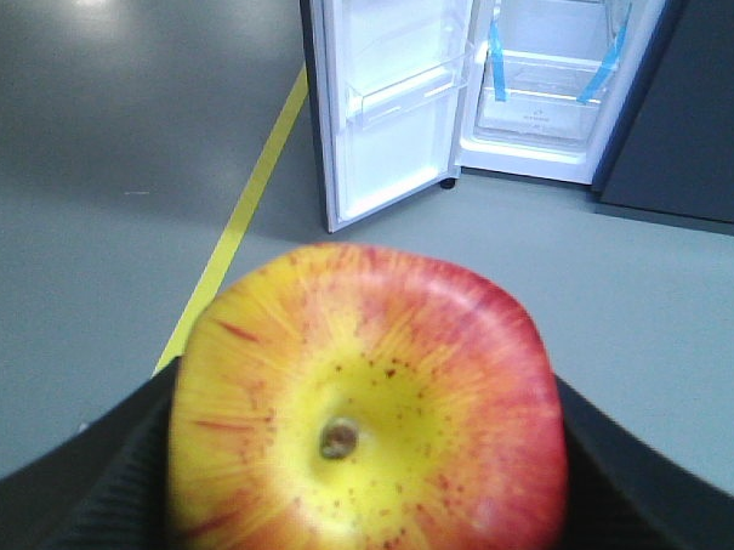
Q: Camera-to-apple at (363, 406) range? [centimetres]
A: Approximately 9 centimeters.
Q: Of the surface at (671, 487) and the surface at (726, 81), which lies nearer to the camera?
A: I'd say the surface at (671, 487).
Q: what depth is the surface at (299, 458) at
[centimetres]
A: 9 centimeters, roughly.
Q: How far into the scene is the surface at (319, 231), counting from the camera? [centimetres]
A: The depth is 154 centimeters.
Q: distance camera the surface at (343, 277)
[centimetres]
A: 10 centimeters.
Q: Work out how far the surface at (324, 349) is from the camera's viewpoint. [centimetres]
A: Estimated at 9 centimeters.
